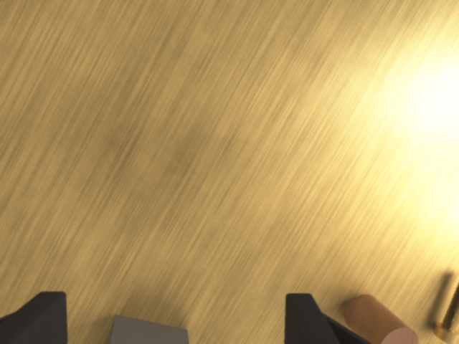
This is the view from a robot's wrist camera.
What's the remaining forward stroke to the cylinder at (377,322) (centimetres)? Answer in JSON.
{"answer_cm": 9}
What advance is still needed to bring the fingertips level with the bolt at (449,322) (centimetres)? Answer in JSON.
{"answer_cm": 13}
sideways and vertical correction to aim the gripper at the cylinder at (377,322) (centimetres)? Answer in JSON. Positive means right and down.
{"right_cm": 12, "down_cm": 6}
how far left or right do the fingers have to go to be in line with the bolt at (449,322)
(in centimetres) Answer in JSON. Count right as positive.
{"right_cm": 20}
Along the gripper frame's vertical axis, how far is the bolt at (449,322) from where the gripper points (centimetres)? Answer in JSON. Count down as positive.
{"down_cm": 8}
